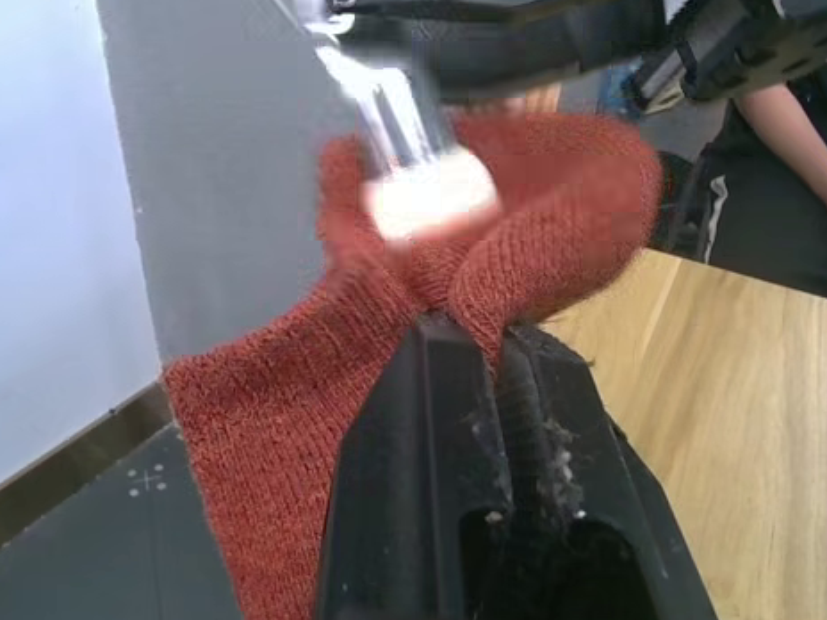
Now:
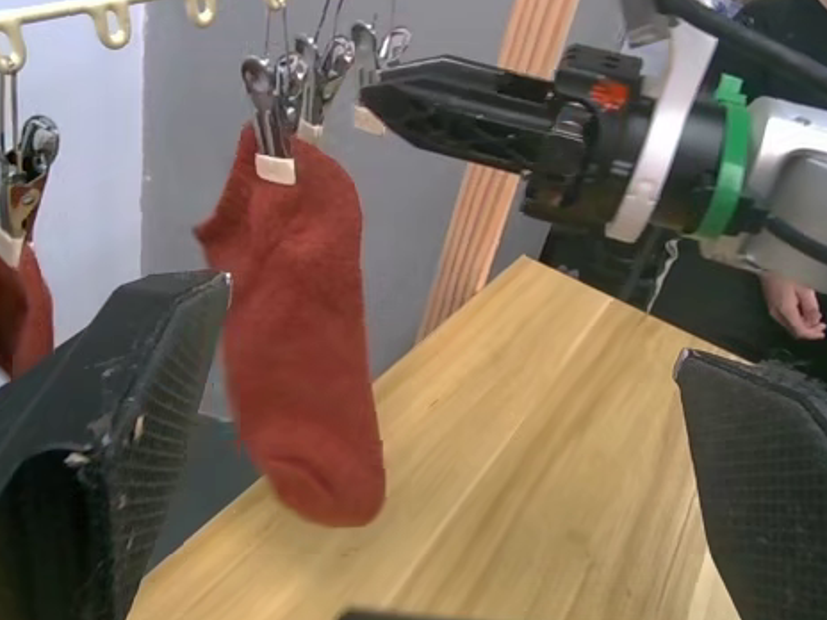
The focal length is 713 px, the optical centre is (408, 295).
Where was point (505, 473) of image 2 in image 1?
hidden
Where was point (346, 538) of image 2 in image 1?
out of view
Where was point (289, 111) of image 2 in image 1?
moved
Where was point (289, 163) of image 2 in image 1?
moved
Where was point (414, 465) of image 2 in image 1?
hidden
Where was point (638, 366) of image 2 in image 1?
[734, 337]
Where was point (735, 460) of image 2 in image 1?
on the gripper
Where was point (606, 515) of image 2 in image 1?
[747, 548]
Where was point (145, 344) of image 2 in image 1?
on the gripper
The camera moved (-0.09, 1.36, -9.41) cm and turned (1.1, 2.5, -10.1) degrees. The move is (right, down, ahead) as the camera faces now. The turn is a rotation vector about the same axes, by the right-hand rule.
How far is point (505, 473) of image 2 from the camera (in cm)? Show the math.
In image 1: hidden, so can't triangulate
Estimated depth ≈ 43.7 cm
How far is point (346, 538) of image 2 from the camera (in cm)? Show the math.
In image 1: out of view, so can't triangulate
Estimated depth ≈ 38.7 cm
